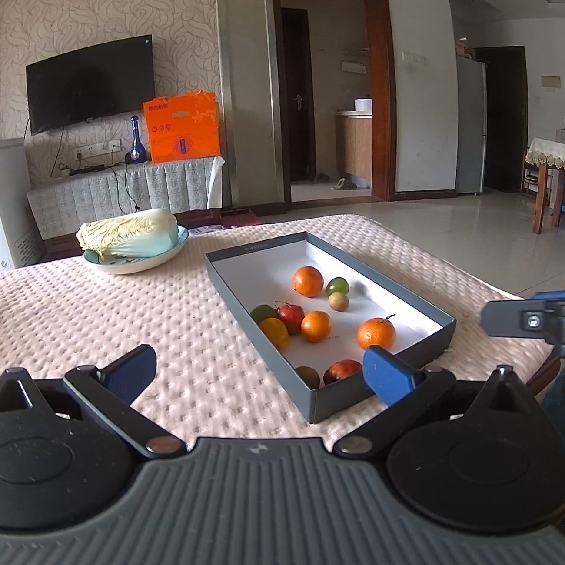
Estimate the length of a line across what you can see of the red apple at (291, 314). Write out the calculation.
True span ~ 3.2 cm
Edges: (284, 304), (301, 329)
Span in the image = sqrt((301 - 284)**2 + (329 - 304)**2) = 30 px
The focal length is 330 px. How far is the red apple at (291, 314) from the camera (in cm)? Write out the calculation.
Distance = focal length * true span / span in the image = 330 * 3.2 / 30 = 35.2 cm
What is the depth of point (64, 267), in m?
0.569
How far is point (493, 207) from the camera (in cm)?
254.9
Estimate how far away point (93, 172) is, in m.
1.752
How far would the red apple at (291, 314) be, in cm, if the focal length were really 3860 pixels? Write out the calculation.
Distance = focal length * true span / span in the image = 3860 * 3.2 / 30 = 411.7 cm
